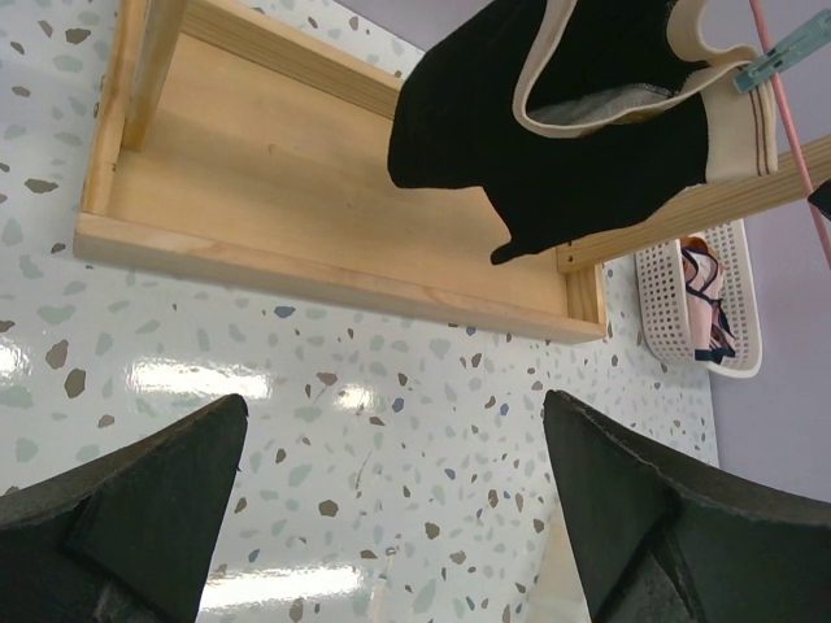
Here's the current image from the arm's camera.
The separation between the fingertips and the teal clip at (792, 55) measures 28.1 cm.
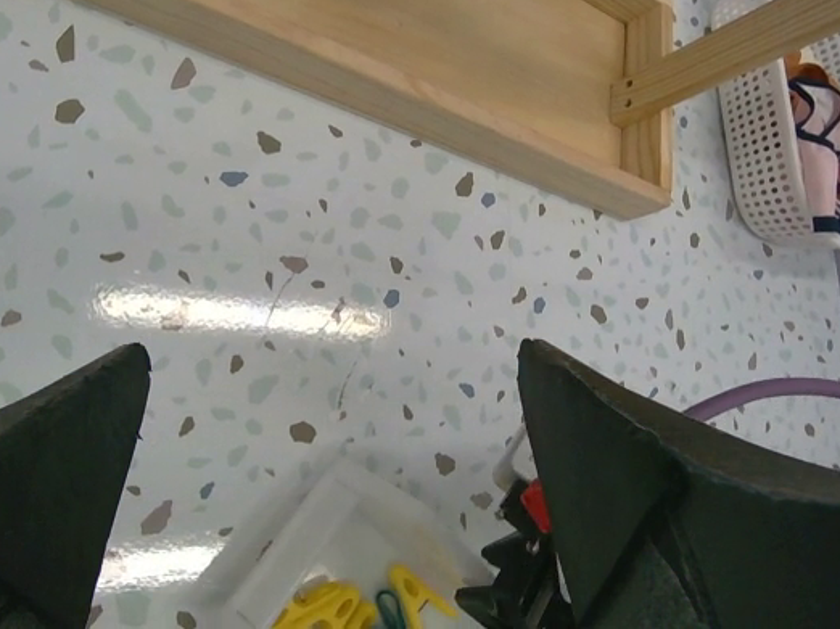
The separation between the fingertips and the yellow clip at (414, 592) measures 34.3 cm.
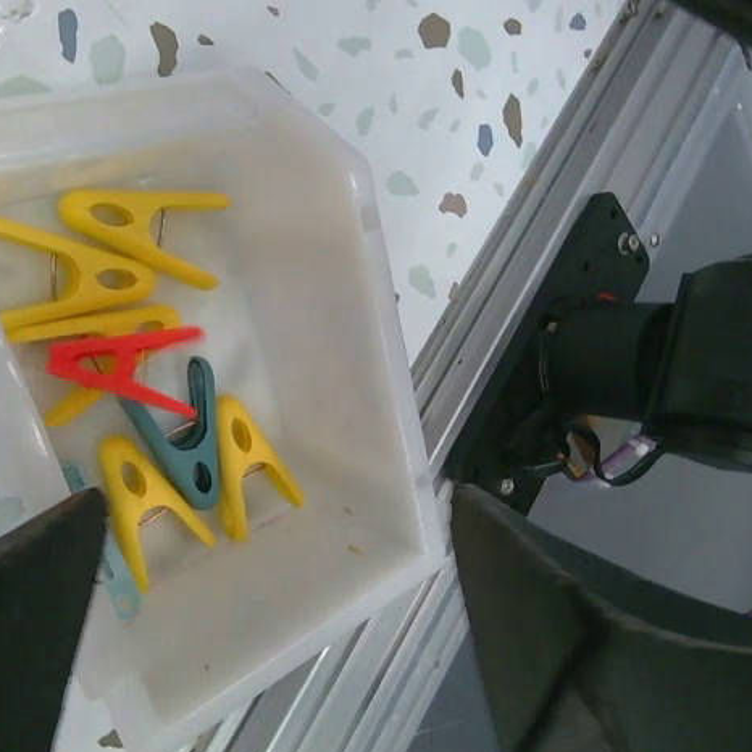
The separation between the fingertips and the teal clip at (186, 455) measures 9.2 cm.
